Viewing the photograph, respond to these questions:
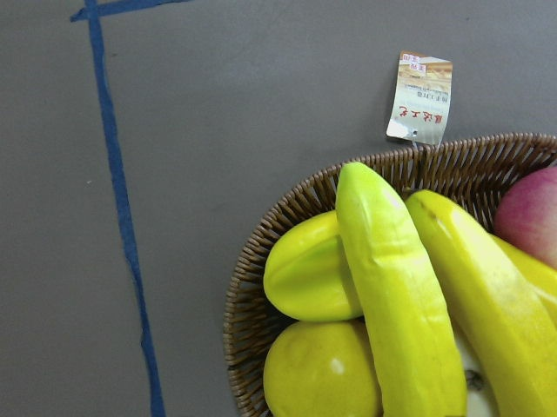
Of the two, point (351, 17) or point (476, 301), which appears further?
point (351, 17)

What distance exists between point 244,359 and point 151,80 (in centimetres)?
21.5

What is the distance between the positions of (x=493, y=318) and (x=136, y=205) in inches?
9.50

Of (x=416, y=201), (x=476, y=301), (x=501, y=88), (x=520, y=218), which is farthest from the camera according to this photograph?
(x=501, y=88)

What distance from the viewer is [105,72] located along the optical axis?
30.8 centimetres

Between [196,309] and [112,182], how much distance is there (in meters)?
0.11

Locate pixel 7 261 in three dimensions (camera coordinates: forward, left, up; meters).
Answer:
(0.294, 0.199, -0.040)

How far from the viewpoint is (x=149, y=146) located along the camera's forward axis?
0.30m

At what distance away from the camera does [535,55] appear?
0.32 meters

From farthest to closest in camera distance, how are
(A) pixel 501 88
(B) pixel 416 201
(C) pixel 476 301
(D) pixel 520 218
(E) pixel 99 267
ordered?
1. (A) pixel 501 88
2. (E) pixel 99 267
3. (D) pixel 520 218
4. (B) pixel 416 201
5. (C) pixel 476 301

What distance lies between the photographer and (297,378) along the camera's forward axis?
22.5 cm

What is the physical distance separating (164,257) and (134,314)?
46 mm

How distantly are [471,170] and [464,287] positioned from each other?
0.376 feet

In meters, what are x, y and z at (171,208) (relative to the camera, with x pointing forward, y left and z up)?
(0.300, 0.080, -0.001)

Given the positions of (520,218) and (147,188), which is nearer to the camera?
(520,218)

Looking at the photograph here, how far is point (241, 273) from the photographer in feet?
0.83

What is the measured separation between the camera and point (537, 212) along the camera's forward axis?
0.787 feet

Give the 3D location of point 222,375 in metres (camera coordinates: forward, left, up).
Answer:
(0.290, 0.041, -0.122)

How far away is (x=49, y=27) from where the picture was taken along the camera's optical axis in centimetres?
31.0

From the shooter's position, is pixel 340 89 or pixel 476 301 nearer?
pixel 476 301

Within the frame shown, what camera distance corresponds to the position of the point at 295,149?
0.31 metres

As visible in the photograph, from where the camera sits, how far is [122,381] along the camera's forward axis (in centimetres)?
28.8
